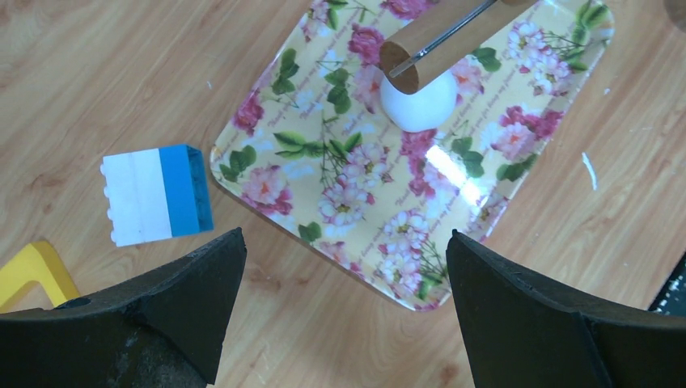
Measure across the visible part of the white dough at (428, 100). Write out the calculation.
Actual size ≈ 5.5 cm
Opposite edges: (382, 106), (455, 98)
Size in pixels = √((455 - 382)² + (106 - 98)²) = 73 px
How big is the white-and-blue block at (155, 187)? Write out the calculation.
Actual size ≈ 6.3 cm
Opposite edges: (150, 150), (163, 238)
Size in pixels = √((163 - 150)² + (238 - 150)²) = 89 px
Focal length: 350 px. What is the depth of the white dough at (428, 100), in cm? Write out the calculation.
Distance = focal length × actual size / size in pixels = 350 × 5.5 / 73 = 26.4 cm
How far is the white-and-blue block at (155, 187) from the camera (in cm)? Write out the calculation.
Distance = focal length × actual size / size in pixels = 350 × 6.3 / 89 = 24.8 cm
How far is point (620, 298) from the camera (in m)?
0.297
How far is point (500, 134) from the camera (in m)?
0.290
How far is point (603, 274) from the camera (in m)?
0.296
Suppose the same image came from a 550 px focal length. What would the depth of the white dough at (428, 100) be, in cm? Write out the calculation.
Distance = focal length × actual size / size in pixels = 550 × 5.5 / 73 = 41.4 cm
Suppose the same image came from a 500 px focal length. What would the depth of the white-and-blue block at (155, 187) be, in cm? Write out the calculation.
Distance = focal length × actual size / size in pixels = 500 × 6.3 / 89 = 35.4 cm
